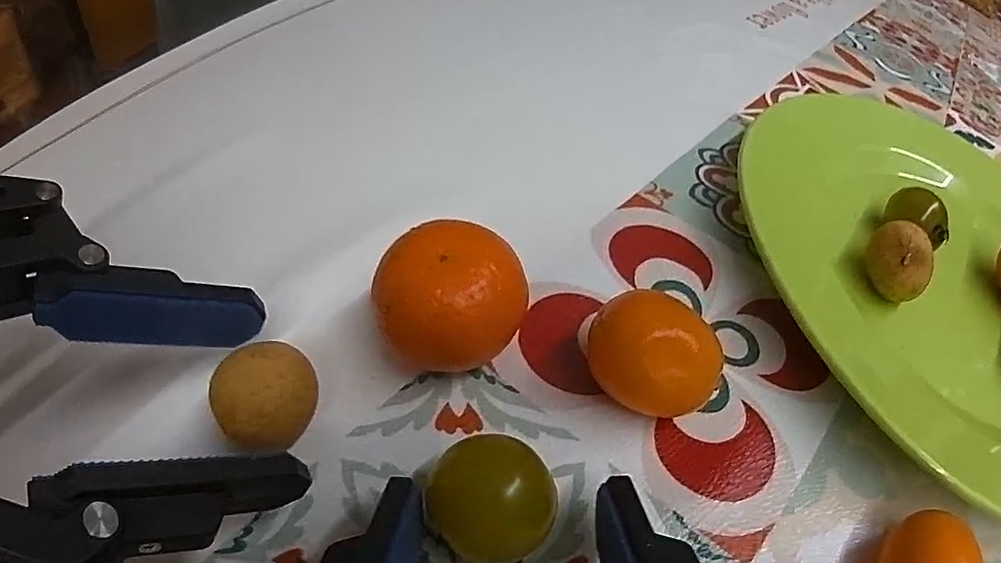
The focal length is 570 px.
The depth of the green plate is 6.0 inches.
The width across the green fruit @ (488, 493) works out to 1.1 inches.
